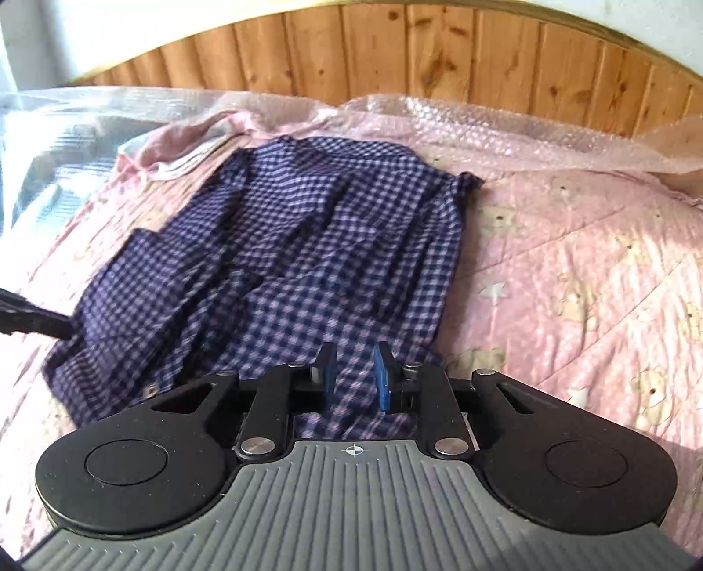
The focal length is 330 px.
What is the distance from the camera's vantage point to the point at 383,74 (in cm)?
38.0

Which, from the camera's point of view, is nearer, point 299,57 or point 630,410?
point 630,410

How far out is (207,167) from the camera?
479 millimetres

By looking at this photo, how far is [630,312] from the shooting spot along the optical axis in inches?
11.07

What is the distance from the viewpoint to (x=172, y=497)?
41 mm

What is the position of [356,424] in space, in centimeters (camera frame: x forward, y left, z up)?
(22.1, 0.3, -9.7)

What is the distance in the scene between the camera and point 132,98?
17.45 inches

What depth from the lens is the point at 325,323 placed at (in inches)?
11.11

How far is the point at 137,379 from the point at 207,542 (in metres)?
0.282

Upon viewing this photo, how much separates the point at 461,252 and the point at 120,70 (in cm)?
71.5

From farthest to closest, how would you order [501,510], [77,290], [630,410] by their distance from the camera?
[77,290], [630,410], [501,510]

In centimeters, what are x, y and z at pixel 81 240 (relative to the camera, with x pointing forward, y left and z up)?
(41.8, 48.7, 8.3)

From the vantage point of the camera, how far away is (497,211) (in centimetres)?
38.8

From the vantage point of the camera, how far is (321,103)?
1.421 ft

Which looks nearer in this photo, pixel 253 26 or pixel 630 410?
pixel 630 410

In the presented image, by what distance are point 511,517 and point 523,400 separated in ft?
0.129

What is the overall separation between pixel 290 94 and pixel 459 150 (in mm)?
265

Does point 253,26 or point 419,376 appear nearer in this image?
point 419,376

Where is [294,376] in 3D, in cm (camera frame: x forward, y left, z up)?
(9.2, 1.9, -2.6)

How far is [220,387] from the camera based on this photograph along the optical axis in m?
0.079

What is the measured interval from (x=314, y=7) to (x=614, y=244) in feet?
1.700

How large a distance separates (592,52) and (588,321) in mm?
349

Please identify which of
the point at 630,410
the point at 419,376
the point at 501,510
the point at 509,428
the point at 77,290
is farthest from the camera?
the point at 77,290
